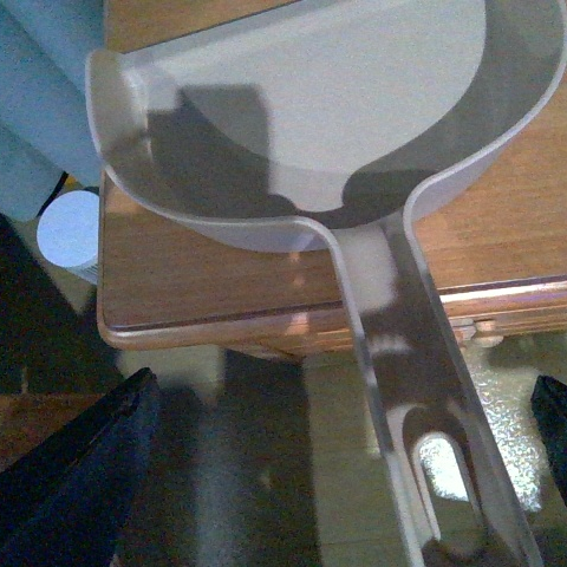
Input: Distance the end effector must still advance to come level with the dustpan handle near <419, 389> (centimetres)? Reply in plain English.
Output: Along where the gripper points, the separation between its tips and the dustpan handle near <419, 389> is 3.0 centimetres.
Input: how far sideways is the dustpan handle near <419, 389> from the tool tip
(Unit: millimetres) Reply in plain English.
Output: The left-right offset of the dustpan handle near <419, 389> with respect to the end effector is 26 millimetres to the right.
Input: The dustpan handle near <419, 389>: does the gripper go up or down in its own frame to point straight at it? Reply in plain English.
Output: In gripper coordinates, pointing straight at the dustpan handle near <419, 389> requires the gripper to move down.
